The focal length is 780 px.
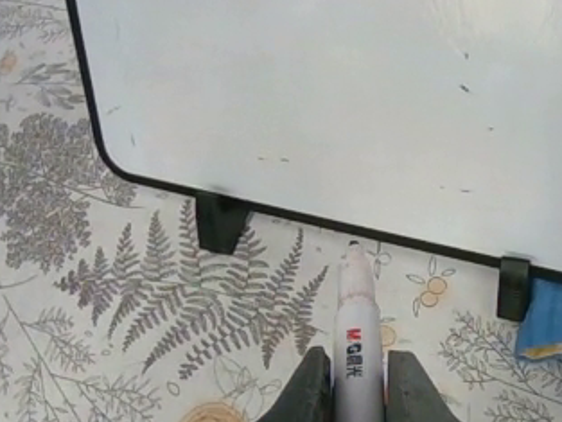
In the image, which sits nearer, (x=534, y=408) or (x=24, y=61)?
(x=534, y=408)

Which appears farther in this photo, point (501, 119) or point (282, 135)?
point (282, 135)

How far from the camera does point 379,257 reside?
394mm

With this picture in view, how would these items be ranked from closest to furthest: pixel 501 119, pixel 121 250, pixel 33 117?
pixel 501 119 < pixel 121 250 < pixel 33 117

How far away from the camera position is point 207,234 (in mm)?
403

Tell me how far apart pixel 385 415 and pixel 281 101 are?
258 millimetres

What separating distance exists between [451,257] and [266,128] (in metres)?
0.107

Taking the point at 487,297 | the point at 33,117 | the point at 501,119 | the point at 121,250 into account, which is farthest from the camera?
the point at 33,117

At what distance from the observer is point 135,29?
0.390 m

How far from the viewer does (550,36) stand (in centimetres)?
28.8

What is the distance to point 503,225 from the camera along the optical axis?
333 mm

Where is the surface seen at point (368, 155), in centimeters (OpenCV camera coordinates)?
(4.1, -2.5, 35.4)

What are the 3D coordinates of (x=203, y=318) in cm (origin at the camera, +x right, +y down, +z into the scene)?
(-3.9, 5.7, 41.0)

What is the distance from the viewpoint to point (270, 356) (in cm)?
38.8

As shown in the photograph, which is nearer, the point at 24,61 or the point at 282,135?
the point at 282,135

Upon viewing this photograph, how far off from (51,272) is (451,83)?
257mm

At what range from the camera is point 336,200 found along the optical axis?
1.228ft

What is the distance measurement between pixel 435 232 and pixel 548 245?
52 mm

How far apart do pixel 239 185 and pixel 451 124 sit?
122mm

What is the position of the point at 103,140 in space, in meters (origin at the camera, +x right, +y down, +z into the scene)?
(-0.094, -0.037, 0.437)

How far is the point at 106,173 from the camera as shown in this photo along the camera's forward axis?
0.476m

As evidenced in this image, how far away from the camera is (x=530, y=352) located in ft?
1.092

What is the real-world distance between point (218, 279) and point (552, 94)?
202 millimetres
